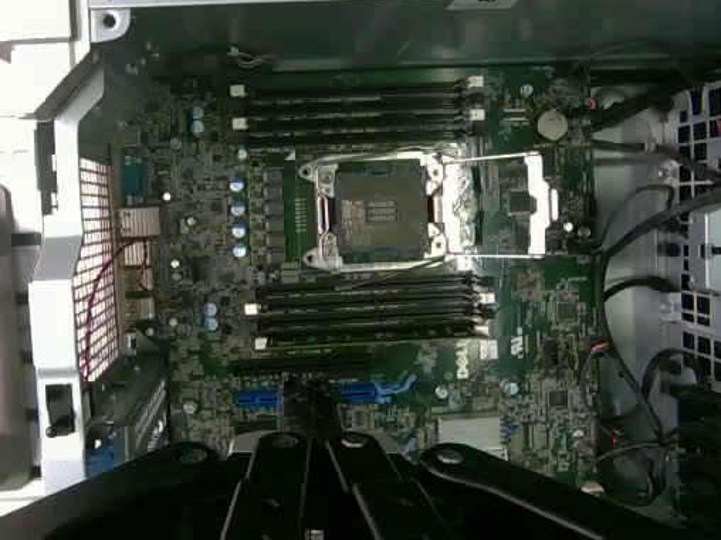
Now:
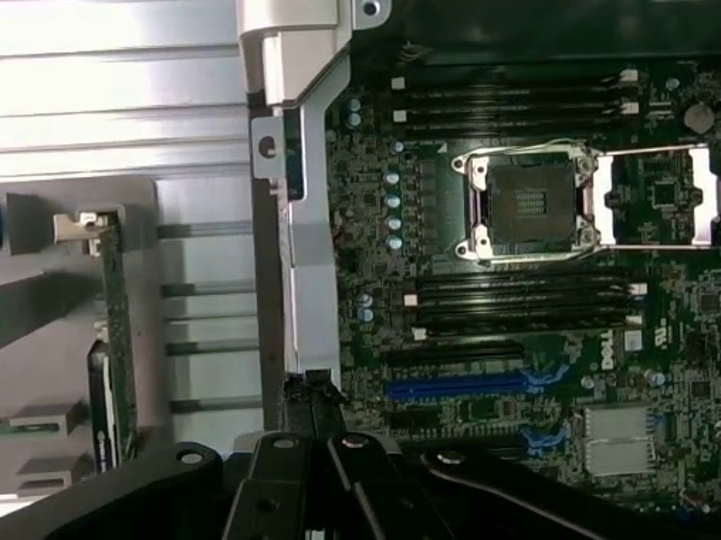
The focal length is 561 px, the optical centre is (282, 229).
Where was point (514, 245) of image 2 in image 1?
[365, 254]
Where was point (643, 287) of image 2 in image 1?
[497, 295]
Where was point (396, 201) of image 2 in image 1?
[241, 210]
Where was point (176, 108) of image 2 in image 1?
hidden
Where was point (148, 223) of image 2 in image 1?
[1, 230]
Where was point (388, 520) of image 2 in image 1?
on the gripper
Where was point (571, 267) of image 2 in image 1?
[423, 275]
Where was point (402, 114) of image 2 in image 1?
[242, 121]
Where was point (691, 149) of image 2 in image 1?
[526, 157]
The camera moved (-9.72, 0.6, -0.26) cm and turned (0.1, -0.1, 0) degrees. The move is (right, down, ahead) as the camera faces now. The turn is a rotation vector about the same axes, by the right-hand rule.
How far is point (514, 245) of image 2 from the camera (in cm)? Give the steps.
Same point in image 1: (365, 254)
Lens distortion: small
Without the rotation = (365, 254) rotated by (-0.1, 0.1, 0) degrees = (366, 255)
Shift in x = 366 − 514 = -148 px
Pixels from centre = 366 − 282 = 84 px
Depth = (focal length × move right − pixels from centre × move ahead) ÷ shift = (561 × (-9.72) − 84 × (-0.26)) ÷ (-148) = (-5452.92 − (-21.84)) ÷ (-148) = -5431.08 ÷ (-148) = 36.7 cm
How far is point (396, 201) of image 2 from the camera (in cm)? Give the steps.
Same point in image 1: (241, 210)
Lens distortion: small
Without the rotation = (241, 210) rotated by (-0.1, 0.1, 0) degrees = (242, 211)
Shift in x = 242 − 396 = -154 px
Pixels from centre = 242 − 282 = -40 px
Depth = (focal length × move right − pixels from centre × move ahead) ÷ shift = (561 × (-9.72) − (-40) × (-0.26)) ÷ (-154) = (-5452.92 − 10.4) ÷ (-154) = -5463.32 ÷ (-154) = 35.5 cm
